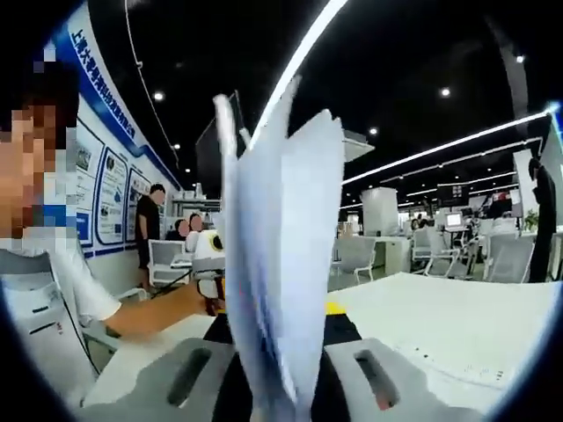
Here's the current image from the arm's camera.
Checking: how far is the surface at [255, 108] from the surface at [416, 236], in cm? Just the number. 361
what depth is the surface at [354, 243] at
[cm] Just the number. 239
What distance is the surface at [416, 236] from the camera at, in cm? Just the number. 270
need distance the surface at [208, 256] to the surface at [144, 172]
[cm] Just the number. 339
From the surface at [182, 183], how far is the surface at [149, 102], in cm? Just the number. 348
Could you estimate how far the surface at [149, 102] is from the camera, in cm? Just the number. 192
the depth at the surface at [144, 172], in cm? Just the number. 258
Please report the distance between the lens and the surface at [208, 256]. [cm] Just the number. 26
